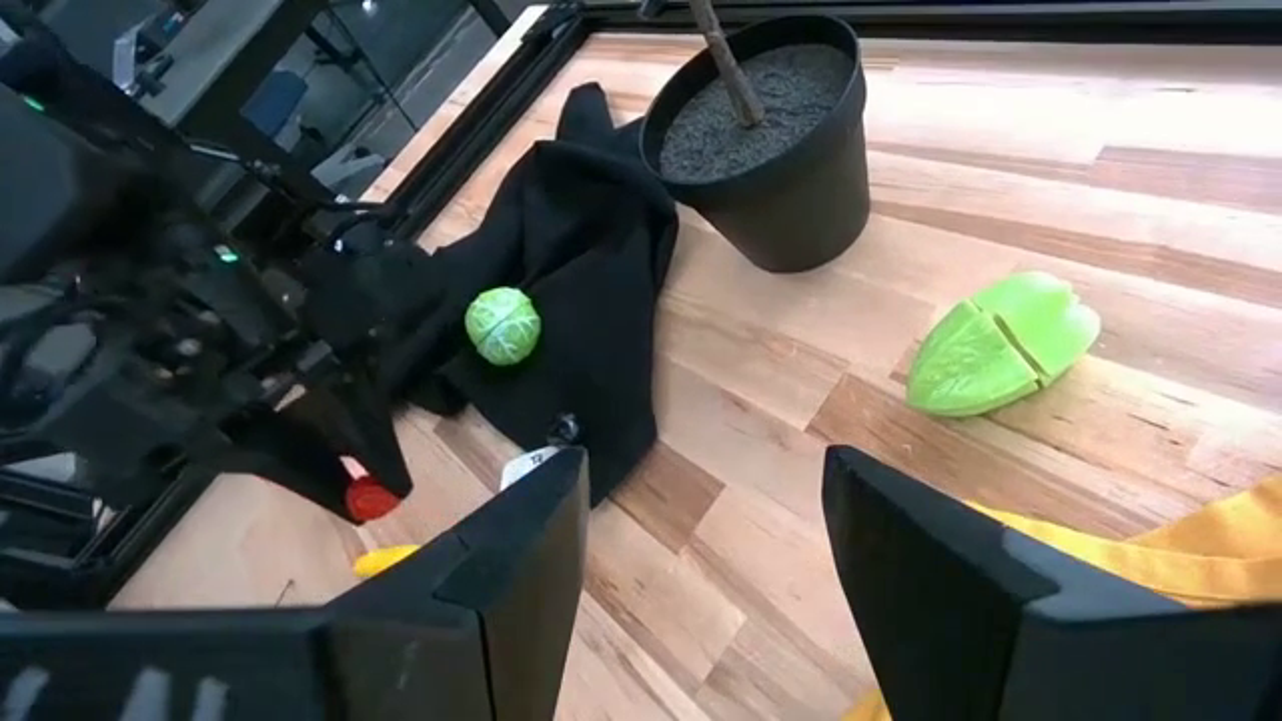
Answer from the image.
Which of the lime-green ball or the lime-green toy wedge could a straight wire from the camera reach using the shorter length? the lime-green toy wedge
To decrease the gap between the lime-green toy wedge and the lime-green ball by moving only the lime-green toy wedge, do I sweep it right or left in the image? left
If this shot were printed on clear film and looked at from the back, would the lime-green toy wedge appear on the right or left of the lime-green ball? left
